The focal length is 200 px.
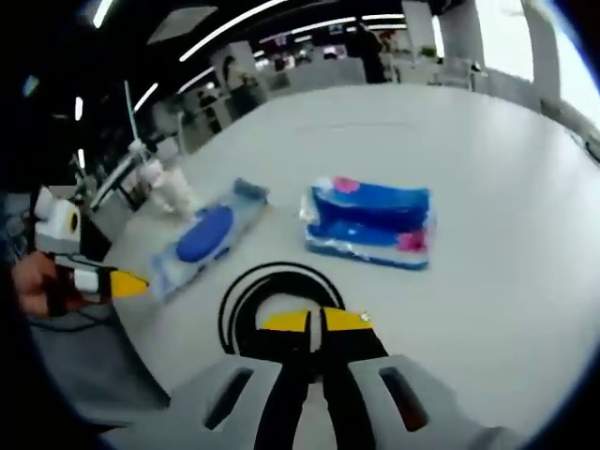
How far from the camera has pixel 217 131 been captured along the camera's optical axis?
12.319 feet

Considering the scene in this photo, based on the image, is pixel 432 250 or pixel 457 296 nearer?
pixel 457 296

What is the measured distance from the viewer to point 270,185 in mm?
312

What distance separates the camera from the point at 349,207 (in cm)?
19.6

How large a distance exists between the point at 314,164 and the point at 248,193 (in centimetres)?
11.9

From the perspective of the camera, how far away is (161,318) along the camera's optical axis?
17.9 centimetres

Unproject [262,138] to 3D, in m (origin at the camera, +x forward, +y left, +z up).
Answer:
(0.497, 0.125, 0.221)

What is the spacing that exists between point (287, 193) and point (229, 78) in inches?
137.44

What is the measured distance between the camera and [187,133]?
3578 millimetres

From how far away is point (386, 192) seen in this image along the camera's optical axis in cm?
22.6

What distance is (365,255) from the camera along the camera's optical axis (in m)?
0.178

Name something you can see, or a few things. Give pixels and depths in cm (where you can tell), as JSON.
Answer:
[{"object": "tissue packet", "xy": [369, 223], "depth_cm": 19.2}, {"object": "wipes pack", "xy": [205, 235], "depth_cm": 25.1}, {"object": "cable coil", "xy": [272, 296]}]

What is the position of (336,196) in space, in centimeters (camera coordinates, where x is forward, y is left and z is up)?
(21.3, -3.0, 2.6)

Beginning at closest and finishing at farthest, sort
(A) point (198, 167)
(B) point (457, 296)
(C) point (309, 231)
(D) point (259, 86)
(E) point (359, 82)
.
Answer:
(B) point (457, 296)
(C) point (309, 231)
(A) point (198, 167)
(E) point (359, 82)
(D) point (259, 86)

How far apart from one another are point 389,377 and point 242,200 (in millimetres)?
277

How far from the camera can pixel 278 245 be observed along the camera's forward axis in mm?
219

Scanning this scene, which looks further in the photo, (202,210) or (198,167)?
(198,167)

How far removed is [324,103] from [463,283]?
2.229ft
